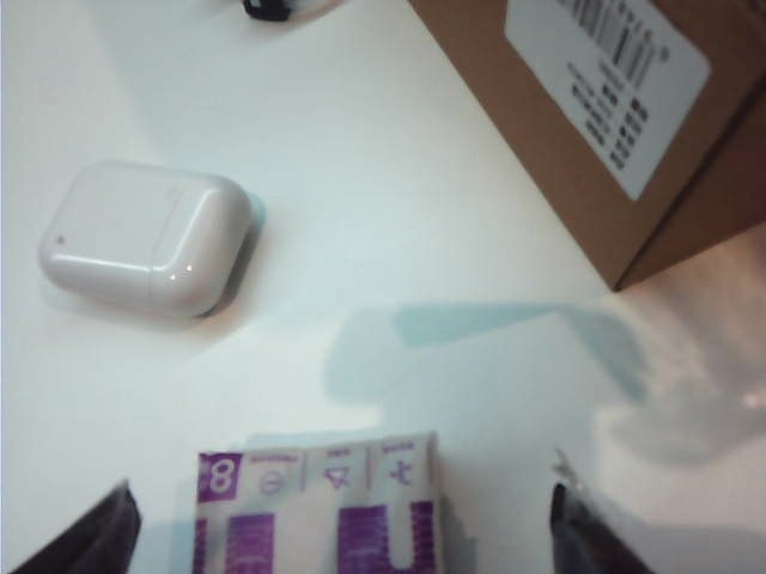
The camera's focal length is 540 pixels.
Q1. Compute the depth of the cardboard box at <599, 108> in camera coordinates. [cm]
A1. 11.7

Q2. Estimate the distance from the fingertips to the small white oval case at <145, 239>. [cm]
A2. 9.2

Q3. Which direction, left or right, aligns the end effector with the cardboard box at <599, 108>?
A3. right

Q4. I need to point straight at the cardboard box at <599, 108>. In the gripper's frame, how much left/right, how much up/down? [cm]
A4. right: 5.3, then up: 5.6

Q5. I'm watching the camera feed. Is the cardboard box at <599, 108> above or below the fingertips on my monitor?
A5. above

